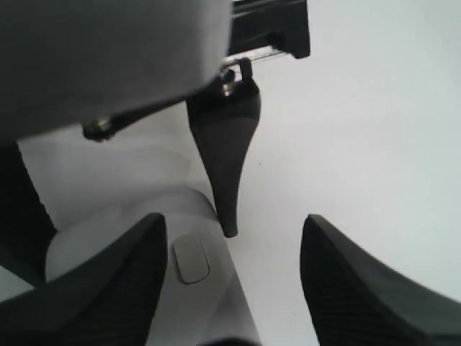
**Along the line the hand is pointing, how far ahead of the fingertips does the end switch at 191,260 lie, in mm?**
21 millimeters

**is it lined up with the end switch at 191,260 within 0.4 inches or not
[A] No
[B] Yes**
[A] No

